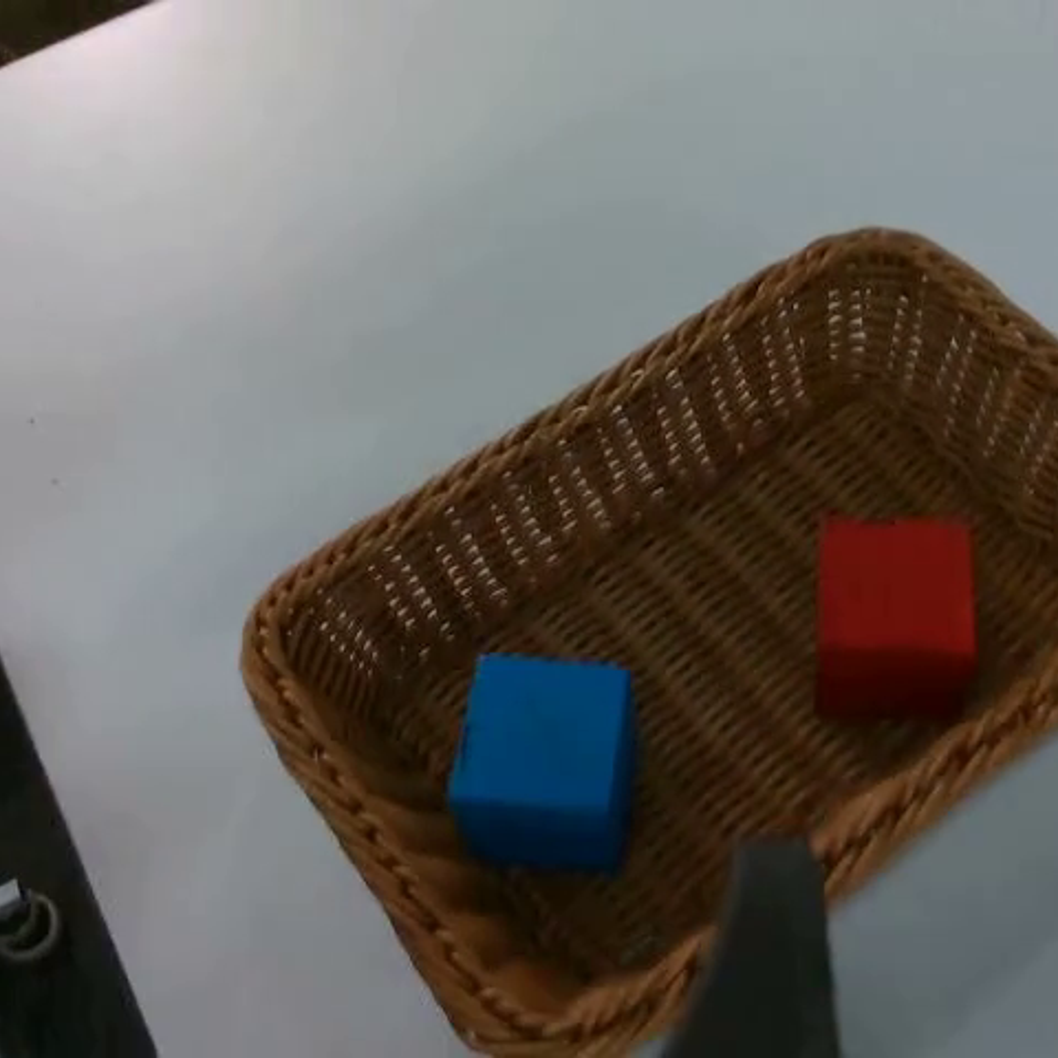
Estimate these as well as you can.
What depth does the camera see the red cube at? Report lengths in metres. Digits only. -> 0.427
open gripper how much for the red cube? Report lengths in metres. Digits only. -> 0.050
